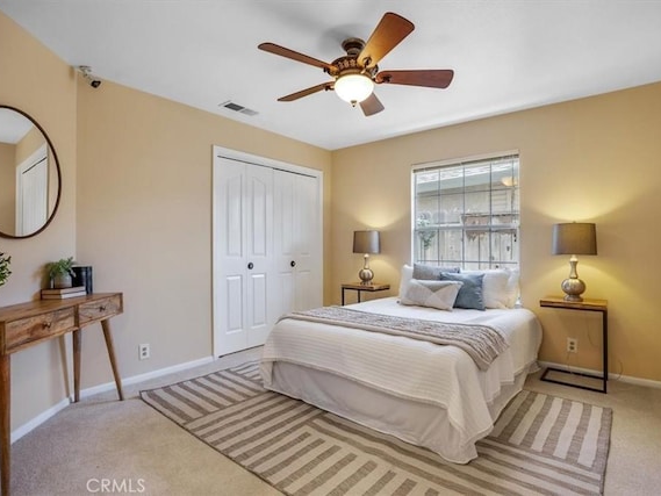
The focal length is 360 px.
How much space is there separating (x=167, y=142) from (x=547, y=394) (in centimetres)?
392

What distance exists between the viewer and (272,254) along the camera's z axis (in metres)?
4.42

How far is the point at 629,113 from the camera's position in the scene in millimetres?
3035

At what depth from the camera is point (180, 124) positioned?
348cm

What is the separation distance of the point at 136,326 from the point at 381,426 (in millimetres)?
2247

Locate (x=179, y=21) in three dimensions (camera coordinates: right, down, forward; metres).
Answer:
(-0.92, -1.39, 2.23)

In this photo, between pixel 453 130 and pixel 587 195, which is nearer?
pixel 587 195

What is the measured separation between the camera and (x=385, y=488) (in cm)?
174

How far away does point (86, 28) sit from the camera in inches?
91.6

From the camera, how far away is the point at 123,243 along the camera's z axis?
3090 mm

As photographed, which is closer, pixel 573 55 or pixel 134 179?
pixel 573 55

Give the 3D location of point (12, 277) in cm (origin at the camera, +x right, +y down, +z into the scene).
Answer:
(-198, 18, 229)

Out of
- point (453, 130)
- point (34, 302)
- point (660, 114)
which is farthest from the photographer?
point (453, 130)

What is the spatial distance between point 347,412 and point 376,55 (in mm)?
2274

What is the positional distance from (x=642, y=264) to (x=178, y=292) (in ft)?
13.5

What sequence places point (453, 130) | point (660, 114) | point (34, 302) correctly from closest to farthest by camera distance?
point (34, 302)
point (660, 114)
point (453, 130)

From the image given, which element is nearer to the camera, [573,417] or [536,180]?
[573,417]

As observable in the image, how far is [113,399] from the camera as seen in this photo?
2.81 metres

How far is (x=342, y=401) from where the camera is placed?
2.49m

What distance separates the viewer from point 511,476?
1.81m

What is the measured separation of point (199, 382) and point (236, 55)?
2.64 meters

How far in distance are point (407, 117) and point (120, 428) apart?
3675mm

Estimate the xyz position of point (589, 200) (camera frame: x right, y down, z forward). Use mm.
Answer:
(2344, -431, 3207)
